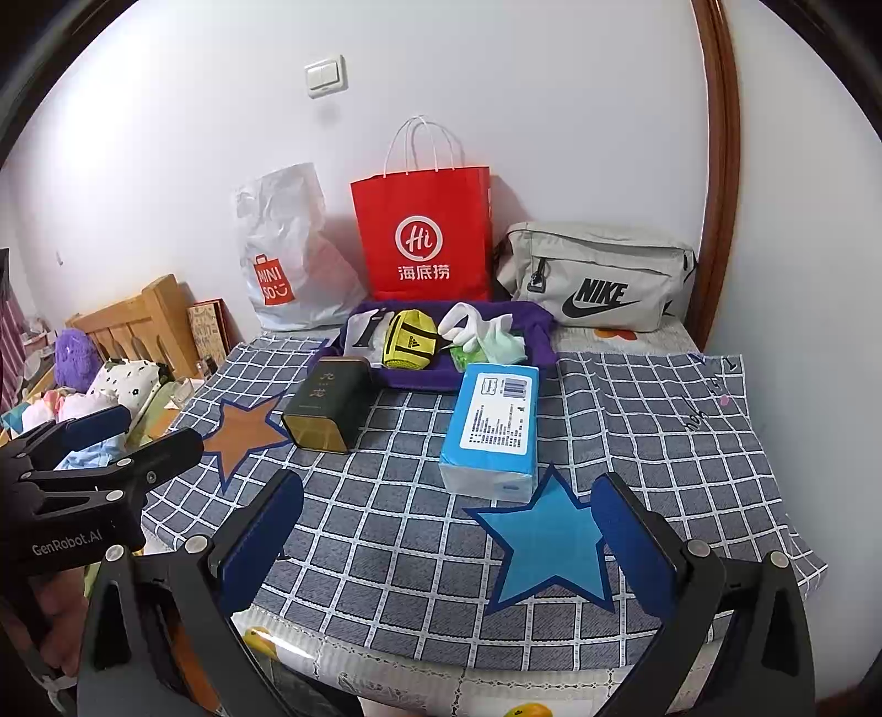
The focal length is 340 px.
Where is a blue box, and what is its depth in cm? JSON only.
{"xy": [488, 451], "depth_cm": 31.2}
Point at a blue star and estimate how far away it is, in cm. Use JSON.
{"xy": [549, 539], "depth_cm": 28.4}
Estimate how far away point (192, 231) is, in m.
0.707
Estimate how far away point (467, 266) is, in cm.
57.6
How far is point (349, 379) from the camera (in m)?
0.411
